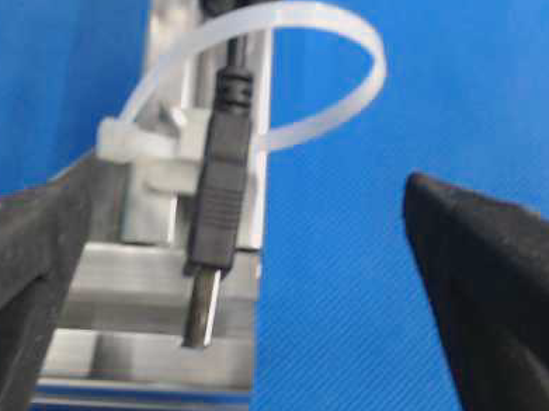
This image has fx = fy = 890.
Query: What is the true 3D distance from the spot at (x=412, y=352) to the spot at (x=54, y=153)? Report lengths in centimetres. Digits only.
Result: 9.8
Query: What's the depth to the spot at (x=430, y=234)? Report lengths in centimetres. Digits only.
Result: 13.9
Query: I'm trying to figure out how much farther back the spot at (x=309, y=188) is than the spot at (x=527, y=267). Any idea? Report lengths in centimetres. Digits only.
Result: 11.9
